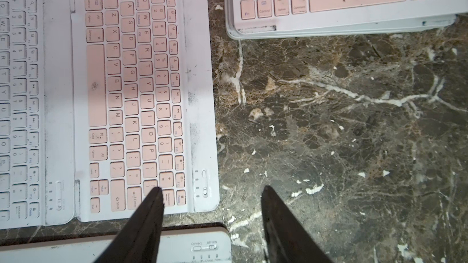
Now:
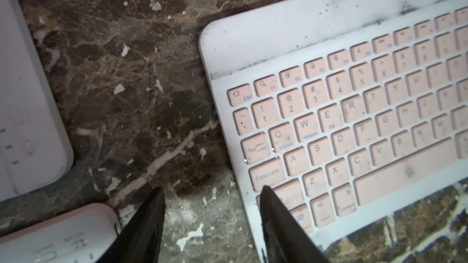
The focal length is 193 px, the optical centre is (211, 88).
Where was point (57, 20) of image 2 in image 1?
[228, 131]
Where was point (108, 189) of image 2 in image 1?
[228, 221]
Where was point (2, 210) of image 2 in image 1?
[179, 216]
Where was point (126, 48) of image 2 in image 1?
[255, 151]
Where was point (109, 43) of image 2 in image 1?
[247, 147]
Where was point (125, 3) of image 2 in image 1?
[259, 129]
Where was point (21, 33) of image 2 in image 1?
[215, 136]
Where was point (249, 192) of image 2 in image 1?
hidden
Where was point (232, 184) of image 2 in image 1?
hidden
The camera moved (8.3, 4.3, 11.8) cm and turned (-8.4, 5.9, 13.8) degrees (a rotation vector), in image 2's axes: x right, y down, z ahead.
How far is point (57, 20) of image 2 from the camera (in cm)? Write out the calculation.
Match in image 1: (228, 131)
Lens distortion: small
With the camera's turn undone = (228, 131) rotated by (8.4, -5.9, -13.8) degrees = (214, 99)
Parallax in x = 214 − 57 = 157 px
Pixels from centre = 214 − 211 = 3 px
Depth = (focal length × move right − pixels from centre × move ahead) ÷ parallax = (193 × 8.3 − 3 × 11.8) ÷ 157 = (1601.9 − 35.4) ÷ 157 = 1566.5 ÷ 157 = 10.0 cm
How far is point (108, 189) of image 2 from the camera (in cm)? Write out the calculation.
Match in image 1: (228, 221)
Lens distortion: small, but non-square pixels can throw off triangulation
Depth ≈ 10.9 cm
